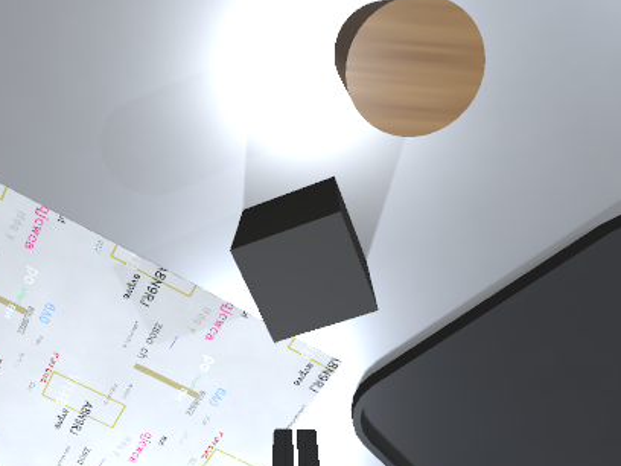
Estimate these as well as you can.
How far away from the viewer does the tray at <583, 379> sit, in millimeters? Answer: The depth is 310 mm.
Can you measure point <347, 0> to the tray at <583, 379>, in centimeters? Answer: About 24.5 cm.
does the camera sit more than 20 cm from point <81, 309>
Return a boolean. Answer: True
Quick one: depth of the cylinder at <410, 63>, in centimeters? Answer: Approximately 16.8 cm.
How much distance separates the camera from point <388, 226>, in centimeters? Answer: Looks like 27.5 cm.
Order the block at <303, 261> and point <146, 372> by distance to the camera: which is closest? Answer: The nearer one is the block at <303, 261>.
